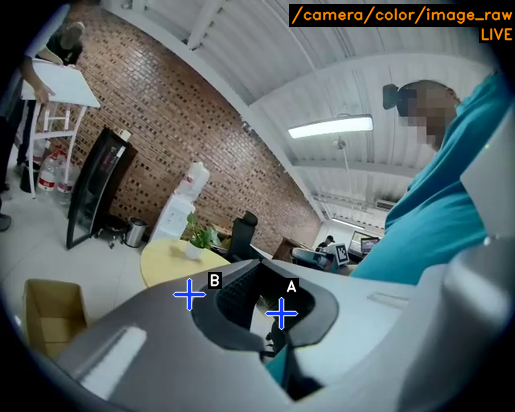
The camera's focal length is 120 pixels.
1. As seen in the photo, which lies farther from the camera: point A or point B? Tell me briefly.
Of point A and point B, the one sitting further away is point A.
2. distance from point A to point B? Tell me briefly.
The straight-line distance between point A and point B is 71 mm.
